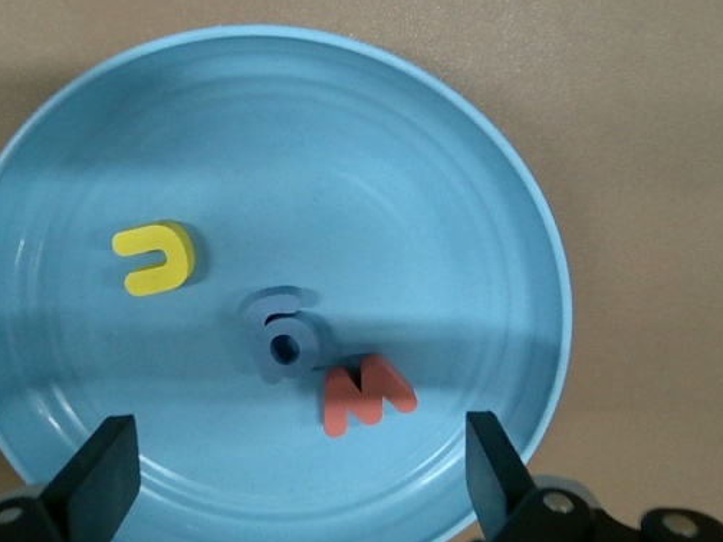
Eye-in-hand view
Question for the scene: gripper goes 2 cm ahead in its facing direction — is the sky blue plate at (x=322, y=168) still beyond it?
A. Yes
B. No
A.
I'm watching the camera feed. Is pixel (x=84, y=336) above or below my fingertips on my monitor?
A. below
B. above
B.
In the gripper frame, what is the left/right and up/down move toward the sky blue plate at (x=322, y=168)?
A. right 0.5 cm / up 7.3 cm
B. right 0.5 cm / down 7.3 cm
A.
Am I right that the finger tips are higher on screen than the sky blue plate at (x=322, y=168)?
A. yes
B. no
B.
